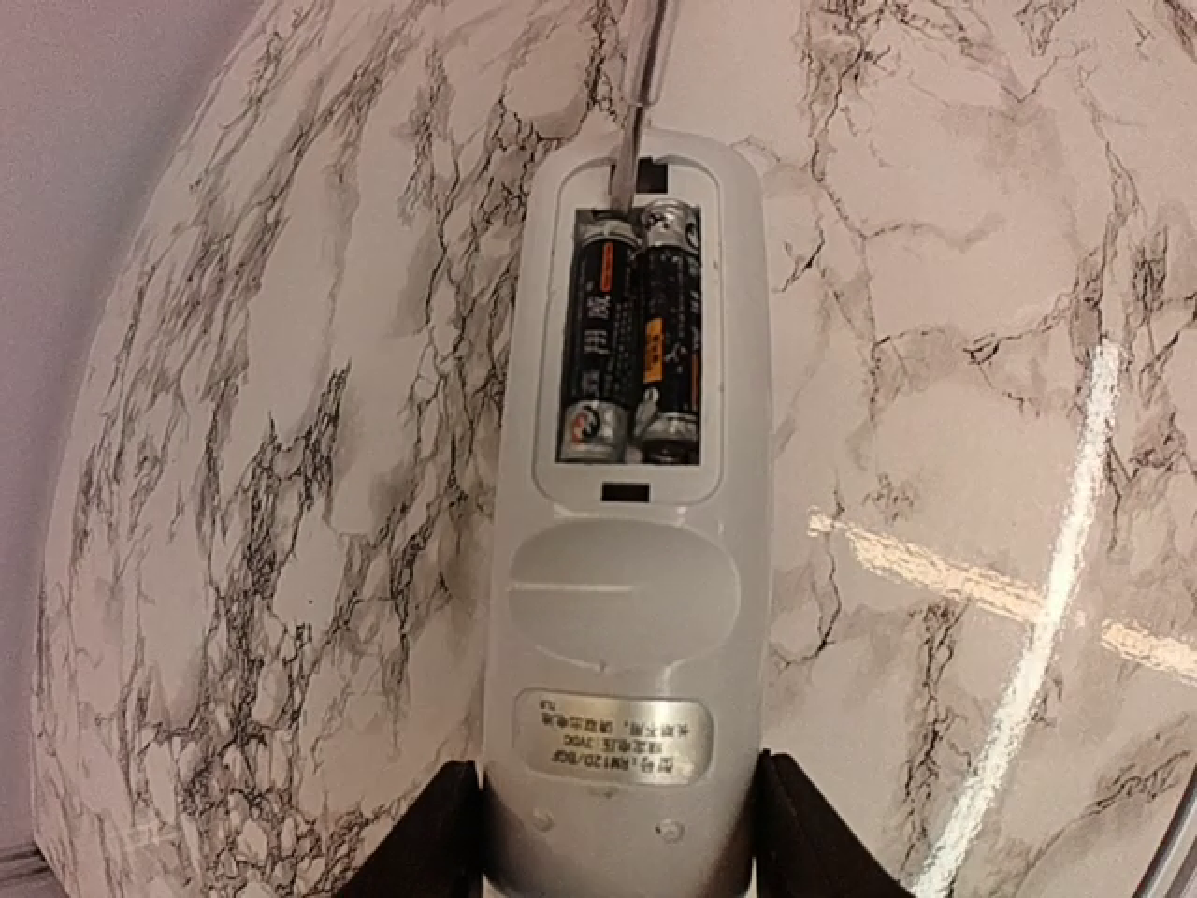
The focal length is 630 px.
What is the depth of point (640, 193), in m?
0.102
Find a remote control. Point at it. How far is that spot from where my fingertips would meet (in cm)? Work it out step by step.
Where the fingertips would meet: at (616, 790), depth ≈ 9.3 cm
Remote control: at (627, 620), depth ≈ 8.5 cm
Forward = object depth - fingertip depth = 8.5 - 9.3 = -0.8 cm
Right of the fingertips ≈ 0.1 cm
Down from the fingertips ≈ -3.2 cm
Distance = √(forward² + right² + down²) = √((-0.8)² + 0.1² + (-3.2)²) = 3.3 cm
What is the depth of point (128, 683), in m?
0.314
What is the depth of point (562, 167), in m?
0.107
